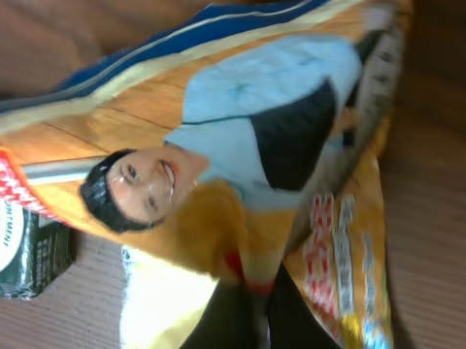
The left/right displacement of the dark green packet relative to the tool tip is 8.8 cm left.
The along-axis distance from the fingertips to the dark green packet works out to 2.0 cm.
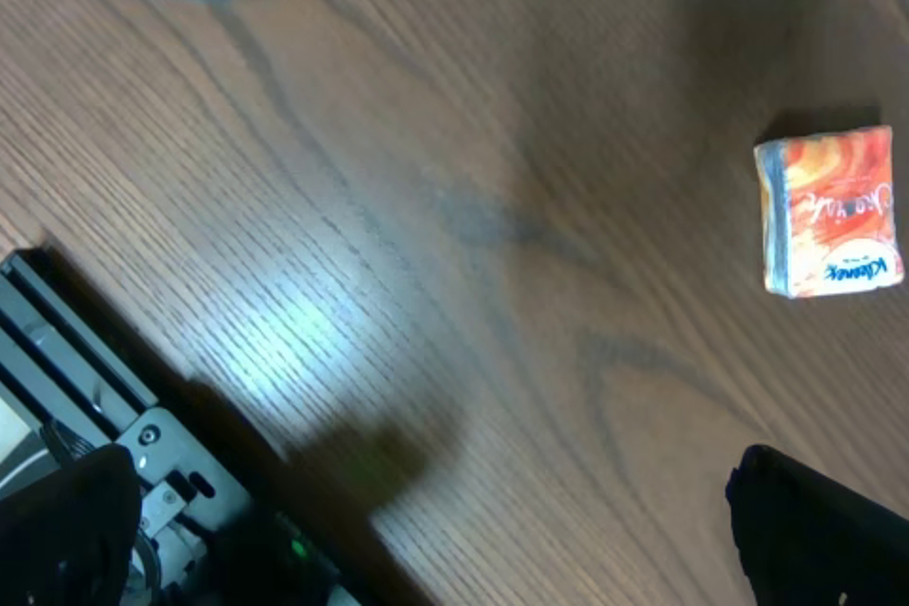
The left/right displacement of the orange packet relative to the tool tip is 17.5 cm right.
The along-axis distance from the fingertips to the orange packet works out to 19.0 cm.
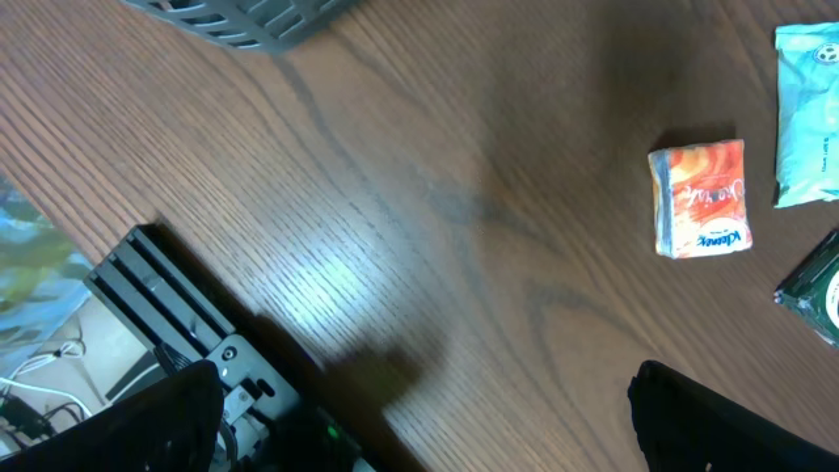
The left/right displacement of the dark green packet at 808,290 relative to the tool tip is 26.2 cm right.
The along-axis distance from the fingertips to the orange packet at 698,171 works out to 19.0 cm.
